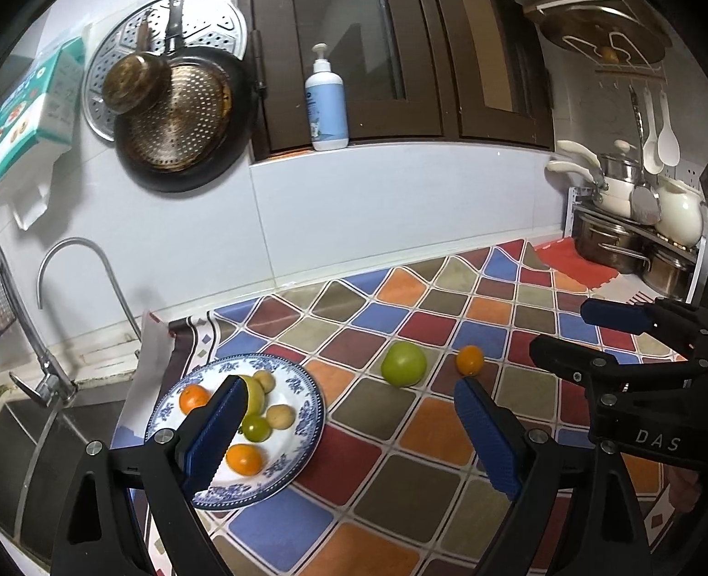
**Say whether the surface at [130, 196] is located less than 20 inches from the camera that shot this.**
yes

**Estimate the distance that separates the surface at [527, 308] and the surface at [378, 133]. In inches, please.**
15.8 inches

**Depth reading at the surface at [119, 344]? In inches, please.**
15.3 inches

